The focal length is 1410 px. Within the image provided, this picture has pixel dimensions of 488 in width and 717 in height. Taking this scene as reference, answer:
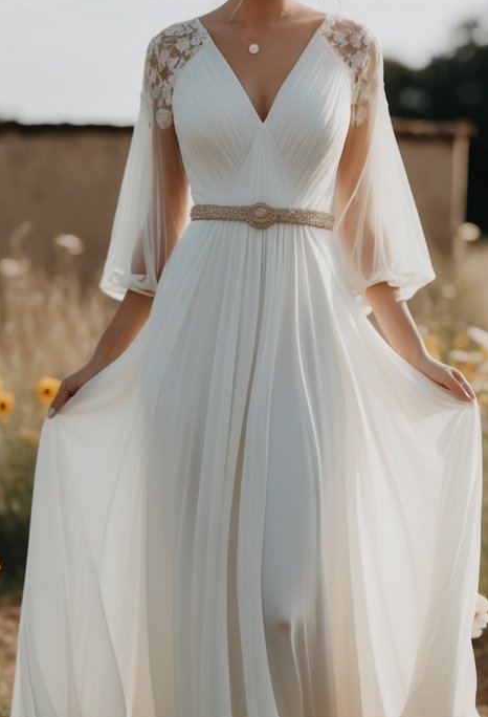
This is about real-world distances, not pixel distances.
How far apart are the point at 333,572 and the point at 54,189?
813 cm

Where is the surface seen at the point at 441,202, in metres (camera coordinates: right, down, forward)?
(1.72, -1.35, 12.17)

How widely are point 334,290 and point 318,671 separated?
903mm

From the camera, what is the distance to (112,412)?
3.62 meters

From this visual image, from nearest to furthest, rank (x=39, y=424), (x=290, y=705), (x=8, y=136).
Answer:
(x=290, y=705)
(x=39, y=424)
(x=8, y=136)

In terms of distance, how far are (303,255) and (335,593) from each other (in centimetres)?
82

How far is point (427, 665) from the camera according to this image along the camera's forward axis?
3377 millimetres

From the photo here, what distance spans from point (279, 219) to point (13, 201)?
26.0ft

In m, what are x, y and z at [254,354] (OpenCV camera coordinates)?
(0.03, -0.01, 3.34)

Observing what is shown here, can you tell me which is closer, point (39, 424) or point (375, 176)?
point (375, 176)

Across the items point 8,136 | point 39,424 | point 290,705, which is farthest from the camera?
point 8,136

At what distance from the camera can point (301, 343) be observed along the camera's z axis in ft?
10.9

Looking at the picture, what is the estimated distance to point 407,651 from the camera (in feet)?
11.7

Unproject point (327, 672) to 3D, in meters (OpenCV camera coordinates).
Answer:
(0.19, 0.72, 3.27)

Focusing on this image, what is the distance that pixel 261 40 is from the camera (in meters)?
3.46

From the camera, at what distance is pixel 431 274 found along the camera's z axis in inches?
148

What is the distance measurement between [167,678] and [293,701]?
0.36 metres

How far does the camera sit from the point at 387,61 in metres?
32.1

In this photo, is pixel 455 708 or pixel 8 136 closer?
pixel 455 708

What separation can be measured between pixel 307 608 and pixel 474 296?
310 inches

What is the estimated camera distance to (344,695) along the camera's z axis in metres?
3.45

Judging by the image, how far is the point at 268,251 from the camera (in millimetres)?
3356
